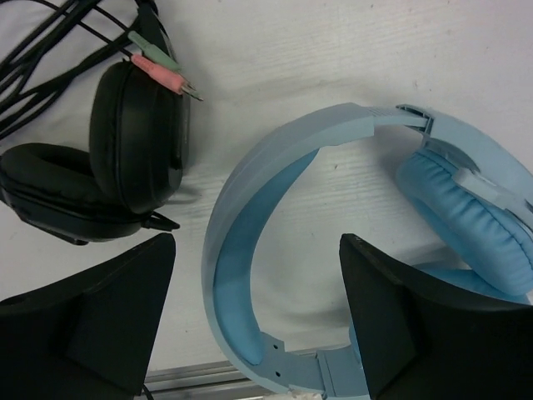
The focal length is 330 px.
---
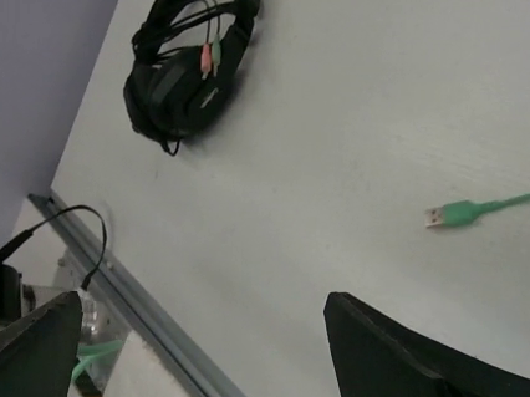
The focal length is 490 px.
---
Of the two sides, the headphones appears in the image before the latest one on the left.
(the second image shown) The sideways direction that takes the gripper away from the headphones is right.
